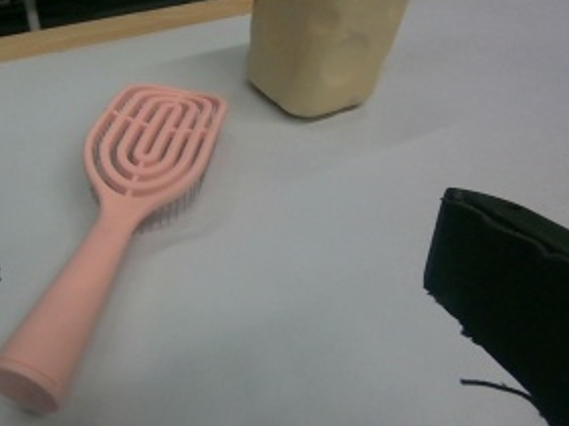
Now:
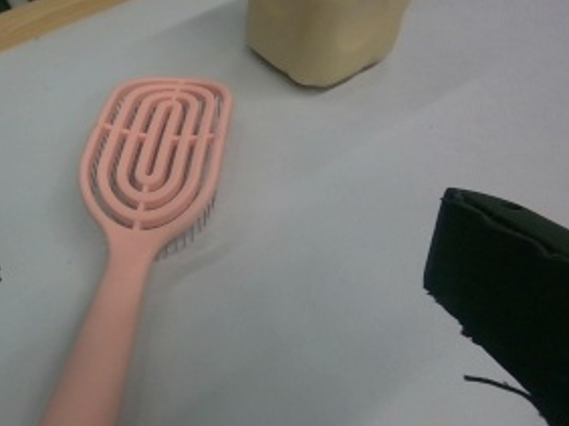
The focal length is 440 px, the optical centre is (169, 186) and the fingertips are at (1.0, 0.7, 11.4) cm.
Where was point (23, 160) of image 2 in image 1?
[31, 144]
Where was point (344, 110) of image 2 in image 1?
[328, 137]
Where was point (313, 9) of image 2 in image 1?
[305, 42]
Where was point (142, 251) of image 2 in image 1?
[130, 213]
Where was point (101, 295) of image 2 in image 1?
[88, 242]
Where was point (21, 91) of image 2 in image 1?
[38, 91]
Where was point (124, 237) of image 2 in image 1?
[116, 200]
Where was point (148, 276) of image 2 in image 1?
[132, 239]
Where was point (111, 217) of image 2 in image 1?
[107, 183]
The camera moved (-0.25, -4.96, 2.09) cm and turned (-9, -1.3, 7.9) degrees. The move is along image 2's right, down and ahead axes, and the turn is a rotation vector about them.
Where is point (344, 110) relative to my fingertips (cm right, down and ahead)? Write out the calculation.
In image 1: (328, 137)
Lens distortion: small
Corrected for the turn = (328, 137) rotated by (9, 1.3, -7.9) degrees = (332, 41)
Parallax in y = 41 - 110 = -69 px
Pixels from centre = 41 - 186 = -145 px
Depth = (focal length * move down - pixels from centre * move ahead) / parallax = (440 * (-4.96) - (-145) * 2.09) / (-69) = (-2182.4 - (-303.05)) / (-69) = -1879.35 / (-69) = 27.2 cm
Right of the camera = (x - centre x) * depth / focal length = (344 - 169) * 27.2 / 440 = 10.8 cm
Down from the camera = (y - centre y) * depth / focal length = (110 - 186) * 27.2 / 440 = -4.7 cm
Offset = (right, down, depth) - fingertips = (10.8, -4.7, 27.2) - (1.0, 0.7, 11.4) = (9.8, -5.4, 15.8) cm
Between the fingers? no
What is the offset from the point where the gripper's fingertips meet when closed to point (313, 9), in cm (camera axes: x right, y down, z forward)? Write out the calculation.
In image 1: (305, 42)
Lens distortion: small
Corrected for the turn = (305, 42) rotated by (9, 1.3, -7.9) degrees = (298, -61)
Parallax in y = -61 - 9 = -70 px
Pixels from centre = -61 - 186 = -247 px
Depth = (focal length * move down - pixels from centre * move ahead) / parallax = (440 * (-4.96) - (-247) * 2.09) / (-70) = (-2182.4 - (-516.23)) / (-70) = -1666.17 / (-70) = 23.8 cm
Right of the camera = (x - centre x) * depth / focal length = (313 - 169) * 23.8 / 440 = 7.8 cm
Down from the camera = (y - centre y) * depth / focal length = (9 - 186) * 23.8 / 440 = -9.6 cm
Offset = (right, down, depth) - fingertips = (7.8, -9.6, 23.8) - (1.0, 0.7, 11.4) = (6.8, -10.3, 12.4) cm
Between the fingers? no
